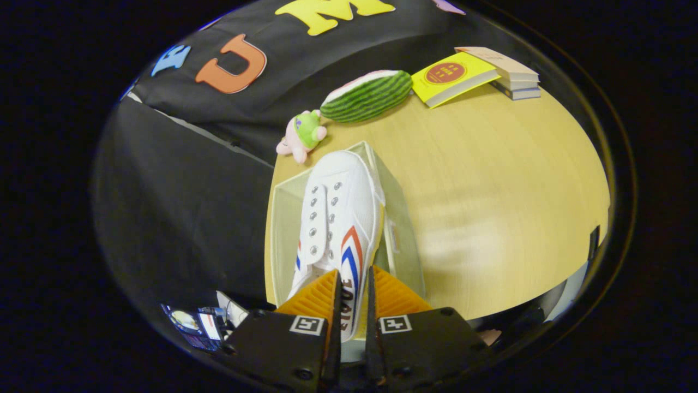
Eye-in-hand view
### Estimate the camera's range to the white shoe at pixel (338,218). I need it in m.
0.148m from the camera.

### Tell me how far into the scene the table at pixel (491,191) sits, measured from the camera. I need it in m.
0.257m or so.

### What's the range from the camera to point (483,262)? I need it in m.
Estimated at 0.224m.

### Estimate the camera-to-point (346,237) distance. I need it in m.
About 0.135m.

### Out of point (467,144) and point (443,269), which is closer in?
That would be point (443,269).

